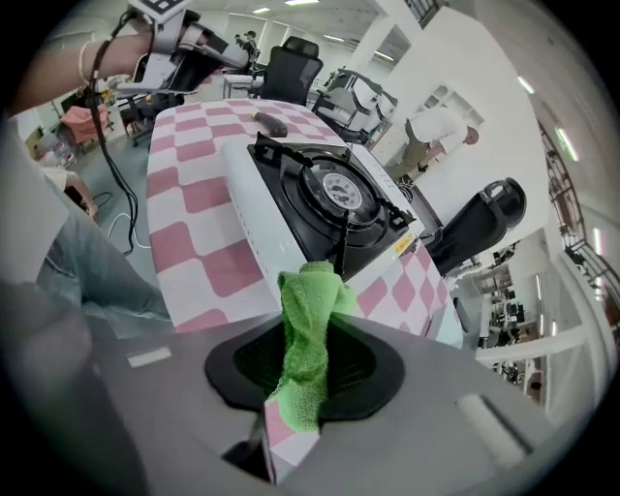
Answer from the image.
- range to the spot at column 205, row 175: 21.9 cm
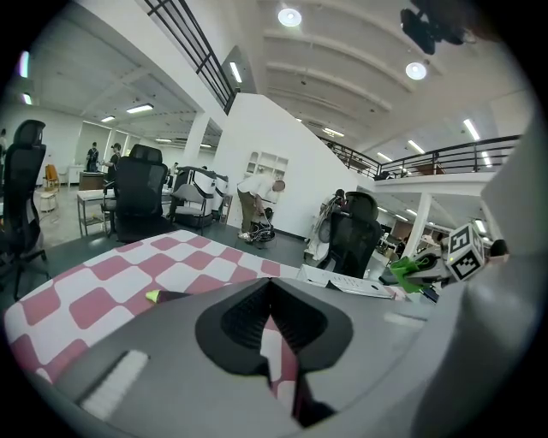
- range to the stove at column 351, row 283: 25.9 cm
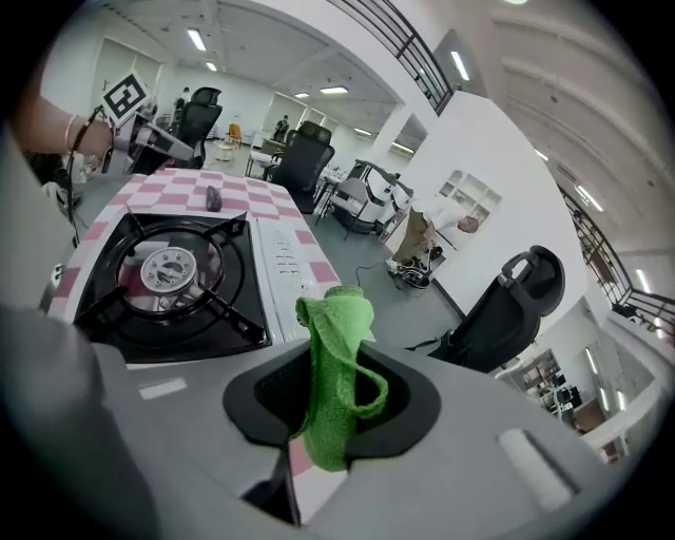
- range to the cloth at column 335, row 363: 7.2 cm
